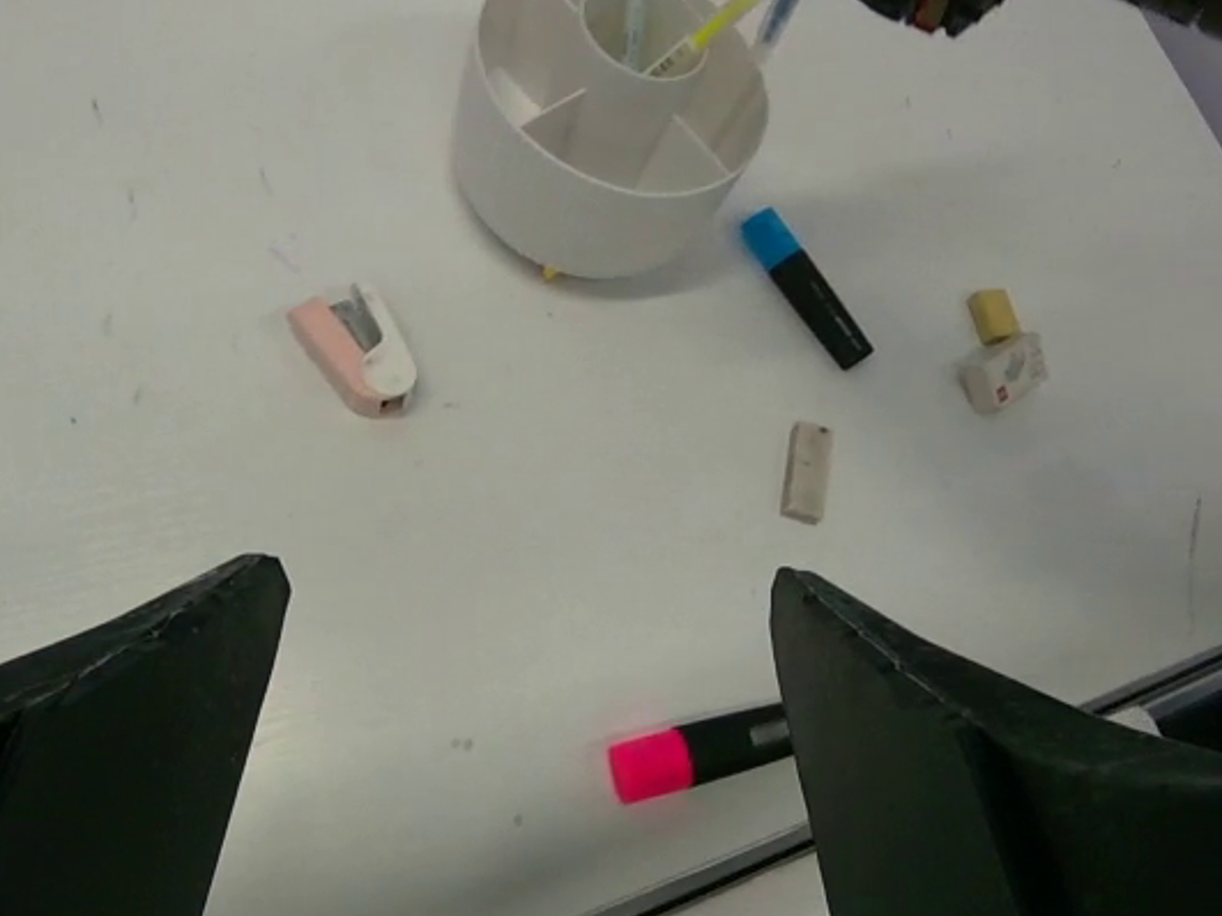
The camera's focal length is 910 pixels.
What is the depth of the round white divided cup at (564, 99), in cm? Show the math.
Real size ≈ 13.8 cm
Edge pixels: (476, 39), (718, 203)
Size in pixels = √((718 - 476)² + (203 - 39)²) = 292 px
Distance from the camera = focal length · real size / size in pixels = 910 · 13.8 / 292 = 43.0 cm
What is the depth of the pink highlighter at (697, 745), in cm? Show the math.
Real size ≈ 2.6 cm
Edge pixels: (691, 724), (708, 781)
Size in pixels = √((708 - 691)² + (781 - 724)²) = 59 px
Distance from the camera = focal length · real size / size in pixels = 910 · 2.6 / 59 = 40.1 cm
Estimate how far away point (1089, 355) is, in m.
0.583
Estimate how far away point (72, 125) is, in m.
0.441
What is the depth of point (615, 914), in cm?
38.7
